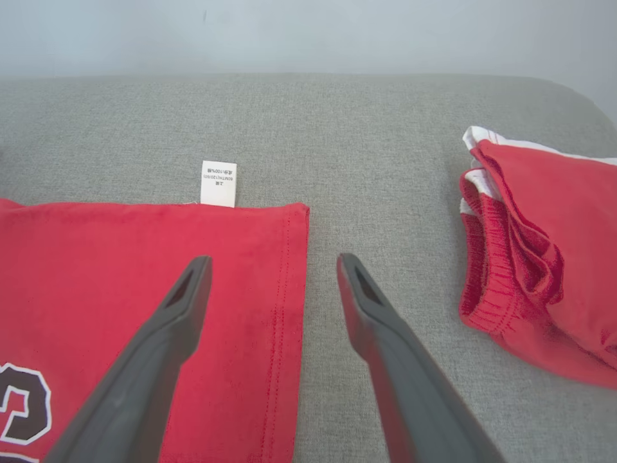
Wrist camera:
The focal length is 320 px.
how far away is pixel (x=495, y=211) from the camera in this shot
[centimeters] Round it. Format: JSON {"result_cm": 20}
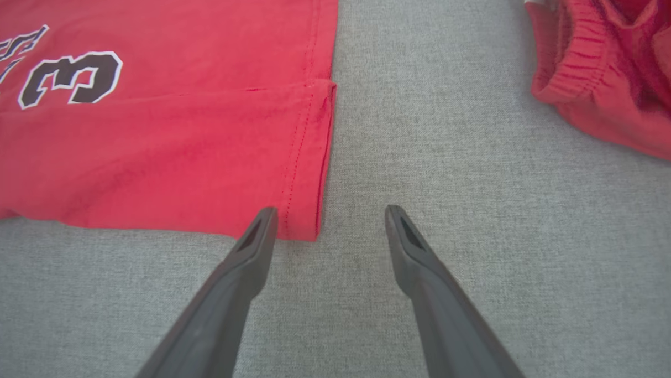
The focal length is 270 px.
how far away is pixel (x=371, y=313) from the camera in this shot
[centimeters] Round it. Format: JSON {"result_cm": 13}
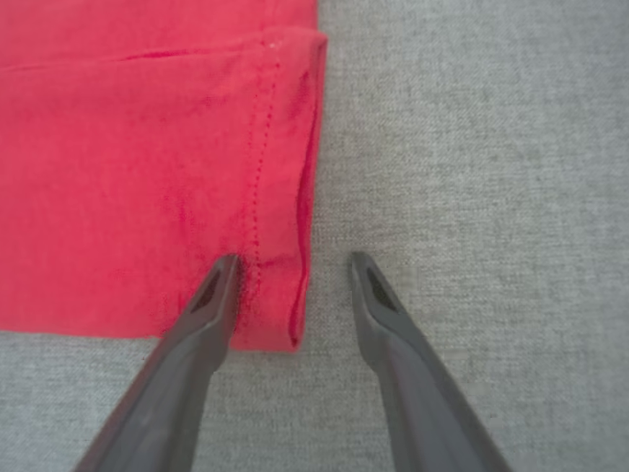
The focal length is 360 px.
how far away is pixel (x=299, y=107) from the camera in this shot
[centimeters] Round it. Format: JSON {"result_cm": 11}
